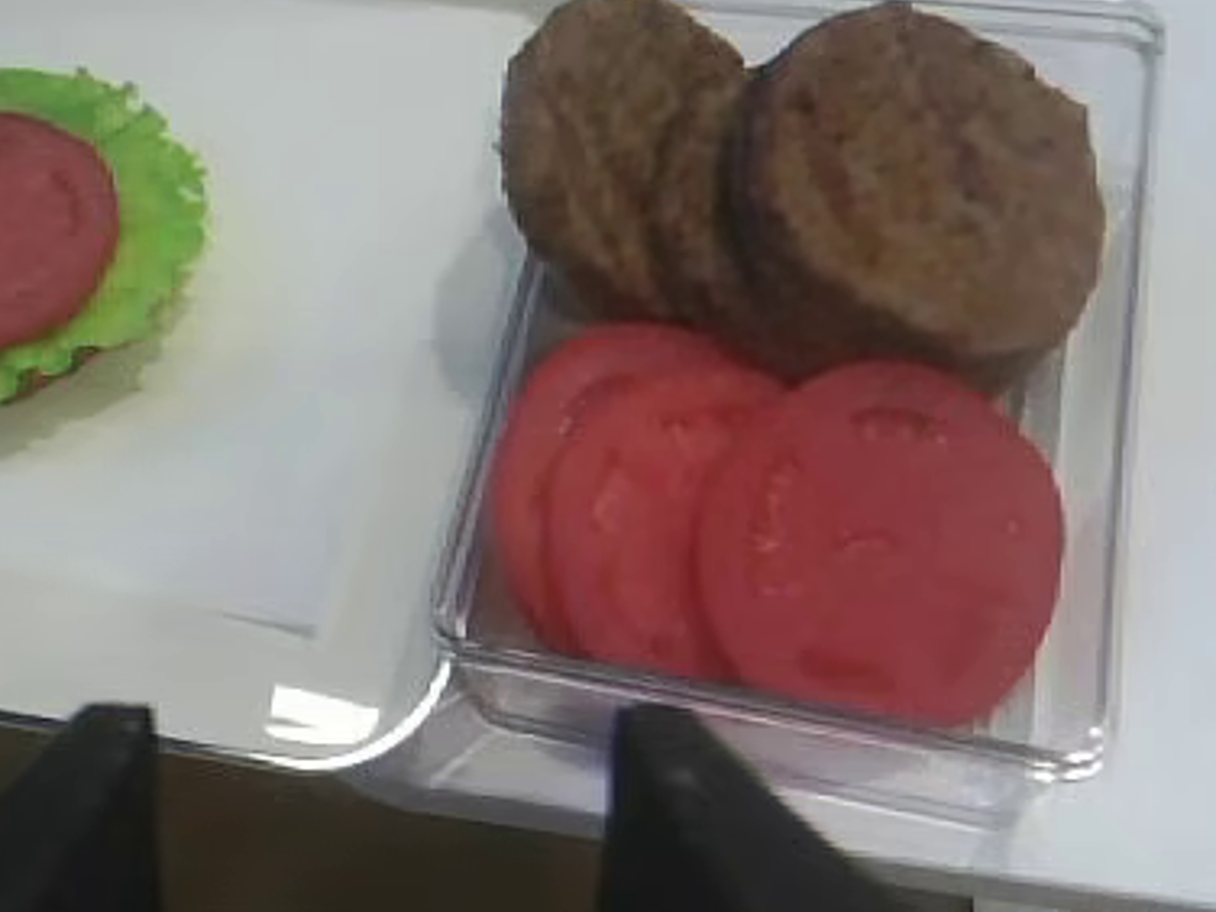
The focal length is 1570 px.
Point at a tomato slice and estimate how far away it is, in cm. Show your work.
Position in the image: (878, 538)
Endpoints: (703, 501), (1058, 572)
Apparent span = √((1058 − 703)² + (572 − 501)²) = 362 px
Physical span ≈ 8.0 cm
Depth = focal length × physical span / apparent span = 1570 × 8.0 / 362 = 34.7 cm
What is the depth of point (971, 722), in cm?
34.0
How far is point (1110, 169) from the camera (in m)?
0.367
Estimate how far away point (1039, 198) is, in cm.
36.0
